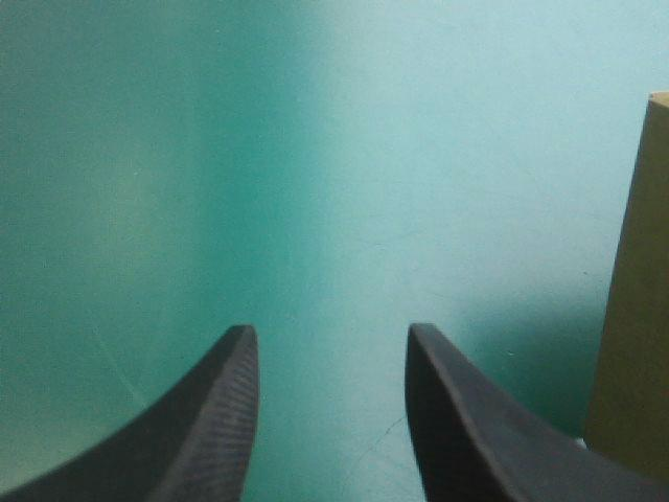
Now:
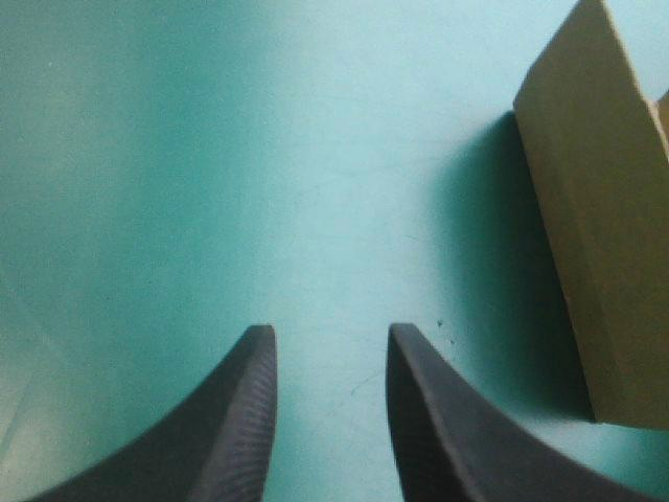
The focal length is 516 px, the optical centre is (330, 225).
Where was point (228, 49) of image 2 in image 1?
[271, 151]
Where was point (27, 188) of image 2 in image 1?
[120, 273]
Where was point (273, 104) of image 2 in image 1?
[308, 191]
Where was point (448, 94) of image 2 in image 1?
[456, 170]
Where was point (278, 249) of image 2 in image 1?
[318, 309]
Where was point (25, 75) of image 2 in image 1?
[117, 186]
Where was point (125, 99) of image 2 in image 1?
[193, 198]
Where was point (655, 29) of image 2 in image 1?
[643, 98]
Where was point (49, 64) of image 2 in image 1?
[135, 176]
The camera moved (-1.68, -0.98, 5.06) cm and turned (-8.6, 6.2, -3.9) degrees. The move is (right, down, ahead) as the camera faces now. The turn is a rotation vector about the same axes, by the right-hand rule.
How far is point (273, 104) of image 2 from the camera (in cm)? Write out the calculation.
Match in image 1: (308, 191)
Lens distortion: small
Corrected for the turn = (308, 191) rotated by (8.6, -6.2, 3.9) degrees = (256, 108)
Shift in x = 256 - 273 = -17 px
Pixels from centre = 256 - 330 = -74 px
Depth = (focal length × move right - pixels from centre × move ahead) / shift = (516 × (-1.68) - (-74) × 5.06) / (-17) = (-866.88 - (-374.44)) / (-17) = -492.44 / (-17) = 29.0 cm
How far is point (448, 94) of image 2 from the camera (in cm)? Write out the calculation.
Match in image 1: (456, 170)
Lens distortion: small
Corrected for the turn = (456, 170) rotated by (8.6, -6.2, 3.9) degrees = (407, 99)
Shift in x = 407 - 448 = -41 px
Pixels from centre = 407 - 330 = 77 px
Depth = (focal length × move right - pixels from centre × move ahead) / shift = (516 × (-1.68) - 77 × 5.06) / (-41) = (-866.88 - 389.62) / (-41) = -1256.5 / (-41) = 30.6 cm
